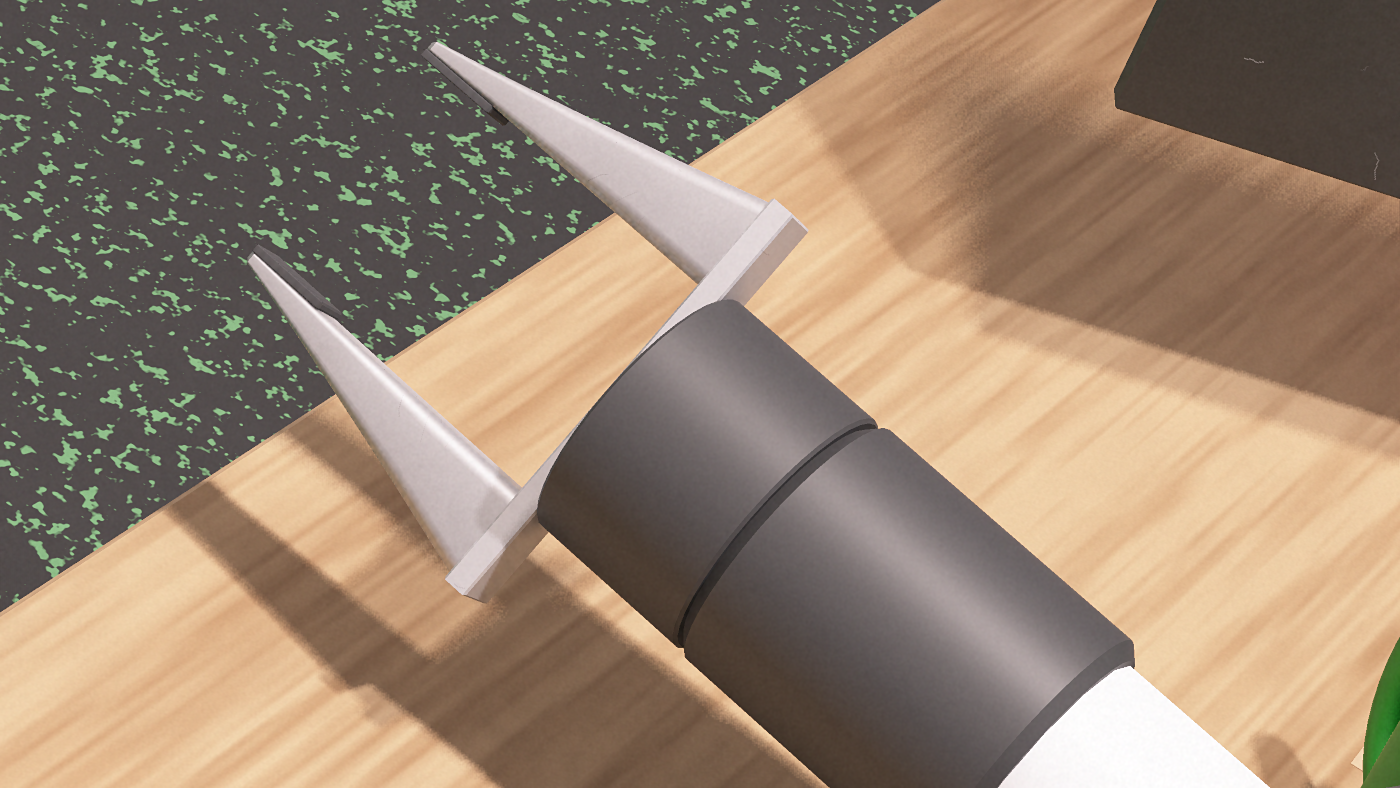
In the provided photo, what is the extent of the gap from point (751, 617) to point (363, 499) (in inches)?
5.86

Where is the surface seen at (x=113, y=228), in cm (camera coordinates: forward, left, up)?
(255.7, 32.5, 9.2)

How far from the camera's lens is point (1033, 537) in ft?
3.68

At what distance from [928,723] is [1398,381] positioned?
0.36 metres

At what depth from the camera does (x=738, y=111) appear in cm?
287.2

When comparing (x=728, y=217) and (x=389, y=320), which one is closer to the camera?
(x=728, y=217)

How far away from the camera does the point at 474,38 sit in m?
2.83

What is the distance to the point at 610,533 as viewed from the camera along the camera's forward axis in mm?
940

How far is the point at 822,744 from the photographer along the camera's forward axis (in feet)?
3.04

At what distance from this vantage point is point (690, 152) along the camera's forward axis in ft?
9.24

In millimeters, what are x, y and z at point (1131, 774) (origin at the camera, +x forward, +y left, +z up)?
(910, -85, -75)

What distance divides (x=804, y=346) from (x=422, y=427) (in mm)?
205

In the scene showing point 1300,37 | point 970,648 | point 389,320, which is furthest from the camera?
point 389,320

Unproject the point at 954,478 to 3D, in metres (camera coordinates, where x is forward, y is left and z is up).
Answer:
(1.130, -0.062, -0.021)

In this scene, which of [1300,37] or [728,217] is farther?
[1300,37]

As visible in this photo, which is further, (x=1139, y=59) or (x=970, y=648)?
(x=1139, y=59)

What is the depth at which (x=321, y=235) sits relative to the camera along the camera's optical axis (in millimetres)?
2619

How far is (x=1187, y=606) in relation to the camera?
44.17 inches

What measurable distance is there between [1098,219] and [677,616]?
34.0cm

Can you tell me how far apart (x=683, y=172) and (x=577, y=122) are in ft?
0.08

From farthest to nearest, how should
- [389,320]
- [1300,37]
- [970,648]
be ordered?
[389,320], [1300,37], [970,648]

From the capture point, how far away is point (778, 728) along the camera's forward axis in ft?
3.07

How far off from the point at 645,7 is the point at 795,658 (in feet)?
6.66
